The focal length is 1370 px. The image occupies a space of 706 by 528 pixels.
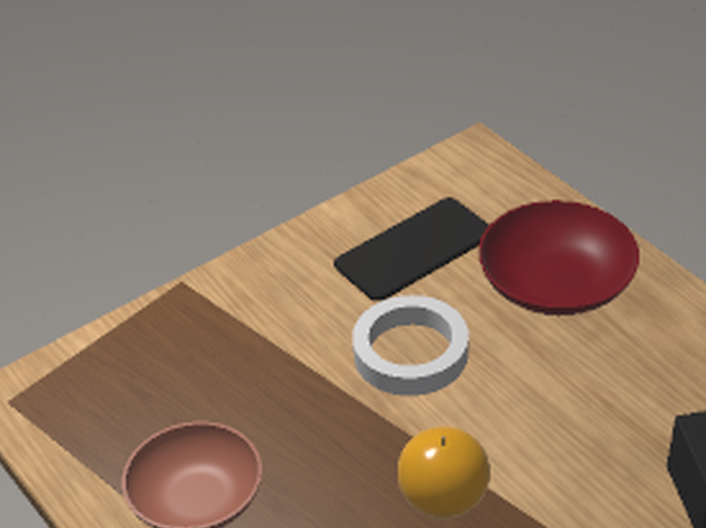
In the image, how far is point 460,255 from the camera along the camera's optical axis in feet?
4.444

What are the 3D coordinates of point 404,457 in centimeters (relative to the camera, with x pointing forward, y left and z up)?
(110.0, -4.1, -15.6)

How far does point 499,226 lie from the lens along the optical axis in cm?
134.0

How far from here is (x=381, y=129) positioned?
2.853 meters

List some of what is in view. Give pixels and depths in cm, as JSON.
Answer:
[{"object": "bowl", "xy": [191, 478], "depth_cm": 116.3}, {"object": "phone", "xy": [412, 249], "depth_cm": 135.7}]

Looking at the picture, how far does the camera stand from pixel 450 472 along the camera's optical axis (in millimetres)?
1075

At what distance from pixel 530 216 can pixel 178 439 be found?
42.0 centimetres

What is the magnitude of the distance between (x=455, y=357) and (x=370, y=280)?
0.474 feet

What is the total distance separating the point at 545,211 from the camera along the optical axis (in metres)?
1.356

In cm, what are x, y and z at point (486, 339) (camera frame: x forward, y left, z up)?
(127.2, -12.4, -7.0)

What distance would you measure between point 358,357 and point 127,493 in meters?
0.246

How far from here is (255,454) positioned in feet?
3.742

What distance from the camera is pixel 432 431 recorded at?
1104 mm

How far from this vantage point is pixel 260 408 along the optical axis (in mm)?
1223
